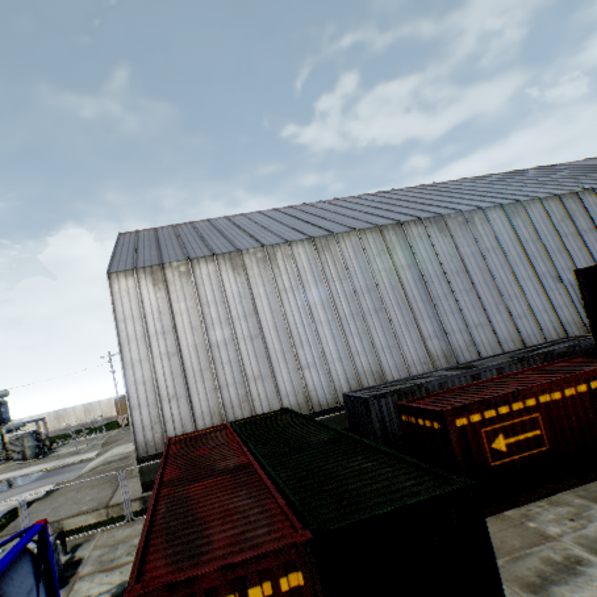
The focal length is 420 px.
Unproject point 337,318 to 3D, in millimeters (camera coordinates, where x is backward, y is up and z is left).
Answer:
(-23314, -1146, -2021)

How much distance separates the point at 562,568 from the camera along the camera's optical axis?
8874 mm

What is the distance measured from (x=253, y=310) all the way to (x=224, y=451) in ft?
35.2

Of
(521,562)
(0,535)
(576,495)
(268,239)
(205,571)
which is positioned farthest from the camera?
(268,239)

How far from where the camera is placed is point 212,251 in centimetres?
2353

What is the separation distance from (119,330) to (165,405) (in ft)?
14.9

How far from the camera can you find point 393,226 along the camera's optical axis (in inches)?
1039

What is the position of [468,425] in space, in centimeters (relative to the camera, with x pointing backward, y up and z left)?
(-1185, -349, -460)

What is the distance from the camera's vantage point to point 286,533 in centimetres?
620

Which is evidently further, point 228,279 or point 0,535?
point 228,279

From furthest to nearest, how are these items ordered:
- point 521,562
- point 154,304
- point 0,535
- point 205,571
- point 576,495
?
point 154,304 > point 0,535 > point 576,495 > point 521,562 > point 205,571

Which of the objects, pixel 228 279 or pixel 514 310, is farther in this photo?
pixel 514 310

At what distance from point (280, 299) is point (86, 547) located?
14281 mm

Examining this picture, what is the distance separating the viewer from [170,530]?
7.12m

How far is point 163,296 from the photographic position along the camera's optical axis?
71.4ft

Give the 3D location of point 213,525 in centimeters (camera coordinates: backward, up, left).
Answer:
(-700, -393, 148)

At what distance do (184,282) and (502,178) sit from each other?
31077 millimetres

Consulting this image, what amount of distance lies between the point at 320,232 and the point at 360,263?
10.8 ft

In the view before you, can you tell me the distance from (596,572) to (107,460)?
27659mm

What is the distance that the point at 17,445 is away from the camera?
3724cm

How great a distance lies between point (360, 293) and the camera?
24214mm

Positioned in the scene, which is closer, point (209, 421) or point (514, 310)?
point (209, 421)

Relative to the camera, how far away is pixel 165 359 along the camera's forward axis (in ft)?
67.4
